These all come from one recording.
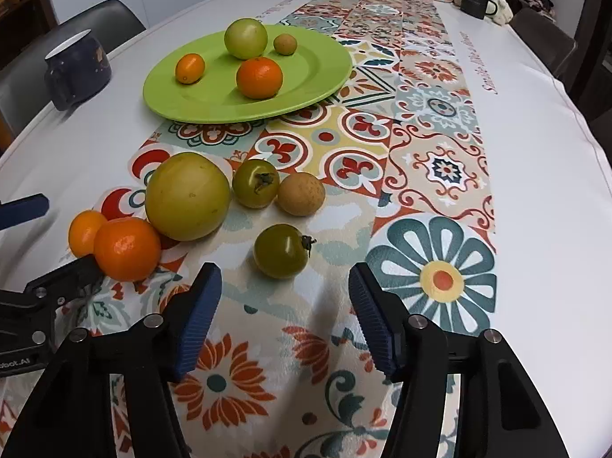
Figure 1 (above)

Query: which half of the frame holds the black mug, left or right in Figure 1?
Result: left
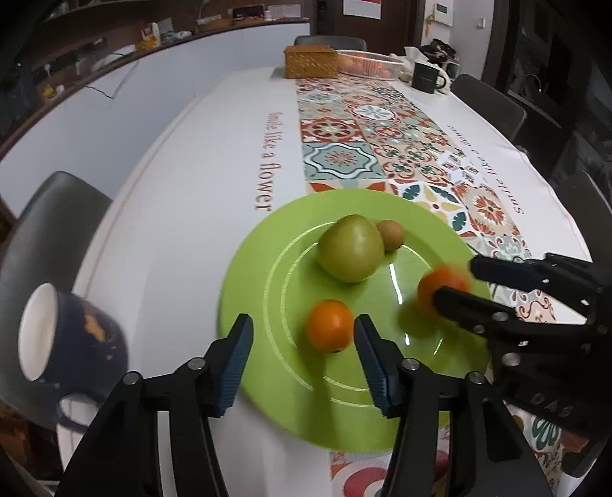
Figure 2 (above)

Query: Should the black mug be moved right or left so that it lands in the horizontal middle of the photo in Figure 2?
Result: left
